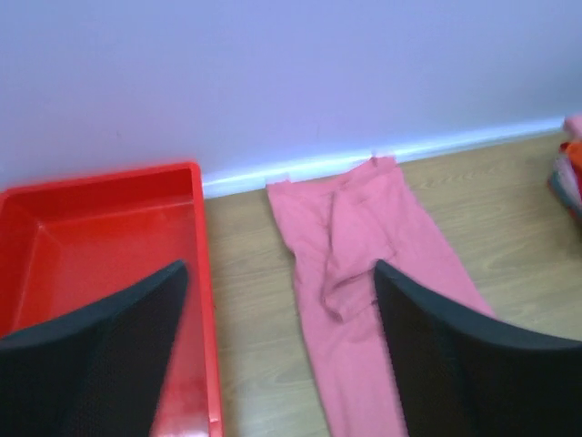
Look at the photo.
depth to the spot at x=383, y=162: 62.3 cm
distant one of the spot at x=248, y=140, the spot at x=152, y=59: the spot at x=248, y=140
more distant: the spot at x=132, y=16 or the spot at x=247, y=279: the spot at x=247, y=279
